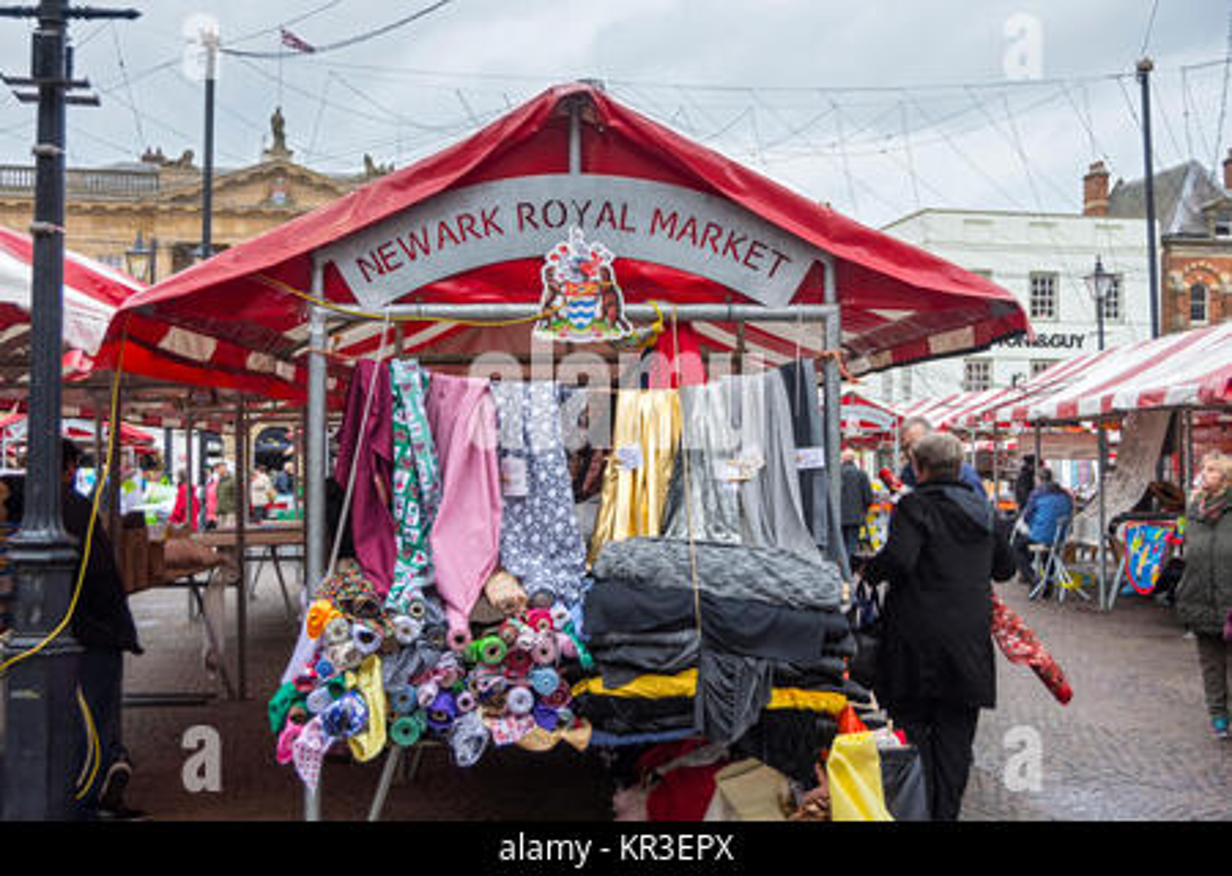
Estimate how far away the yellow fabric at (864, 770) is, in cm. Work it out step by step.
Edges: (860, 732), (860, 821)
Real span ≈ 32.2 cm
Span in the image = 821 − 732 = 89 px
Focal length ≈ 1050 px
Distance from the camera = focal length × real span ÷ span in the image = 1050 × 32.2 ÷ 89 = 379.9 cm
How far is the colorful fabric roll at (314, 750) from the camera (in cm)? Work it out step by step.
Edges: (321, 718), (300, 781)
Real span ≈ 23.9 cm
Span in the image = √((321 − 300)² + (781 − 718)²) = 66 px
Distance from the camera = focal length × real span ÷ span in the image = 1050 × 23.9 ÷ 66 = 380.2 cm
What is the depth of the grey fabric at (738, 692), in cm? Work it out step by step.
Edges: (729, 653), (729, 743)
Real span ≈ 32.7 cm
Span in the image = 743 − 653 = 90 px
Distance from the camera = focal length × real span ÷ span in the image = 1050 × 32.7 ÷ 90 = 381.5 cm
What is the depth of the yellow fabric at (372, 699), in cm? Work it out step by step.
Edges: (376, 655), (365, 762)
Real span ≈ 39.2 cm
Span in the image = √((376 − 365)² + (762 − 655)²) = 108 px
Distance from the camera = focal length × real span ÷ span in the image = 1050 × 39.2 ÷ 108 = 381.1 cm
